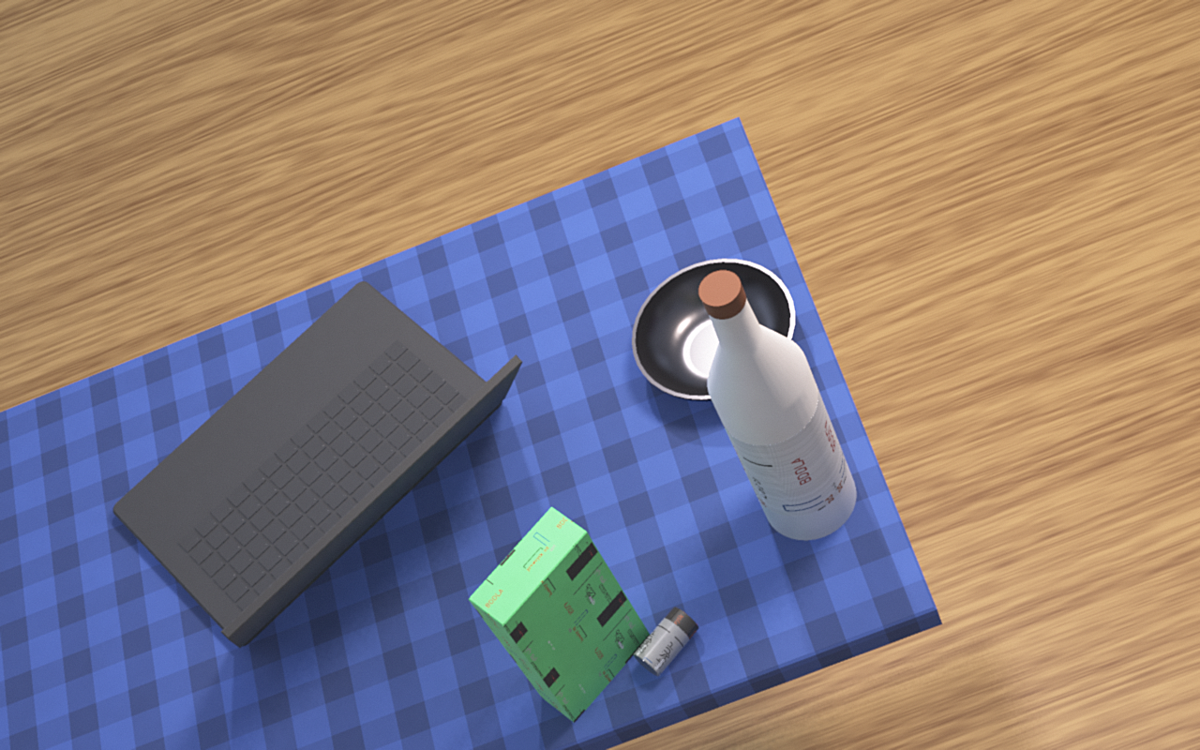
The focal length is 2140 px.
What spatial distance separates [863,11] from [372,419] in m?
1.304

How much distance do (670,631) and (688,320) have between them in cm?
30.7

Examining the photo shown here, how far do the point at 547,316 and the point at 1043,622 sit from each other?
78.3cm

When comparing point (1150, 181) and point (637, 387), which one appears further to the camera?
point (1150, 181)

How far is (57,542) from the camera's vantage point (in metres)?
1.926

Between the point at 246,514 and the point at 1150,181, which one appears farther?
the point at 1150,181

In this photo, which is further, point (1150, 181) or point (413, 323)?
point (1150, 181)

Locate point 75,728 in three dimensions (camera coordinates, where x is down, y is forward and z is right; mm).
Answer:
(300, 1811, -444)

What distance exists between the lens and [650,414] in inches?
71.41

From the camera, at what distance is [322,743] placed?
1.733 metres

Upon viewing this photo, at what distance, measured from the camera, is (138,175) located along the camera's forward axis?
3.169 m

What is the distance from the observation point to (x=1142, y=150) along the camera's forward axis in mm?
2671

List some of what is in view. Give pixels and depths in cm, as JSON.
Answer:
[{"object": "box", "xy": [561, 614], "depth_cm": 158.7}, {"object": "laptop", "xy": [307, 459], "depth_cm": 187.8}]

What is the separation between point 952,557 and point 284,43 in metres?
1.376

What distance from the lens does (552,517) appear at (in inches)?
61.99

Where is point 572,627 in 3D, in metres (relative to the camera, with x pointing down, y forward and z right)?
(0.190, 1.607, -0.021)

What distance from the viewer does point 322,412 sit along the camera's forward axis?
6.243 ft

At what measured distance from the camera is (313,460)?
6.157 feet
